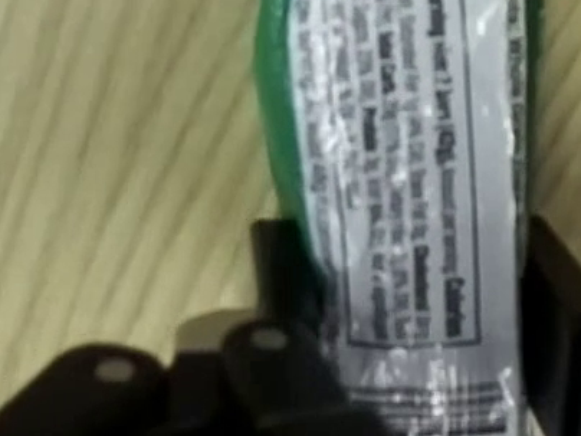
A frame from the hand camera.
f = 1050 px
If you measured from the camera, would the green-and-silver bar at [404, 72] or the point at [53, 311] be closer?
The green-and-silver bar at [404, 72]

If you measured from the camera, would the point at [20, 335] or the point at [518, 115] be closer?
The point at [518, 115]

How far into the scene is the point at [13, 35], counting from the camera? [m]
0.164 meters

So how far away from us is the point at [13, 9] in this picture? [m]
0.163 meters

At what distance from the camera does the point at [355, 357] appear? [m]
0.154 meters

Where along the depth axis is the point at [279, 189], counting from the camera? [m]
0.160 meters

